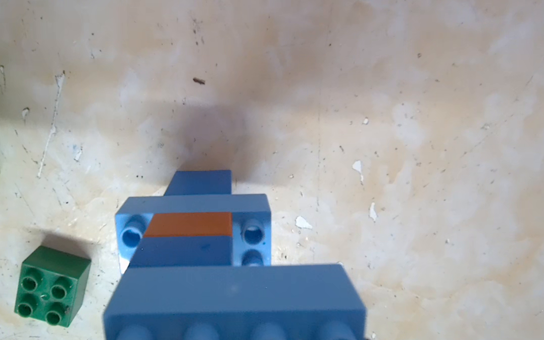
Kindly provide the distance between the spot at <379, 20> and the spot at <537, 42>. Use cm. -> About 8.4 centimetres
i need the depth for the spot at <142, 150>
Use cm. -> About 18.2 centimetres
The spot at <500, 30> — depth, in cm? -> About 19.0 centimetres
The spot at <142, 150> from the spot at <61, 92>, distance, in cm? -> About 5.0 centimetres
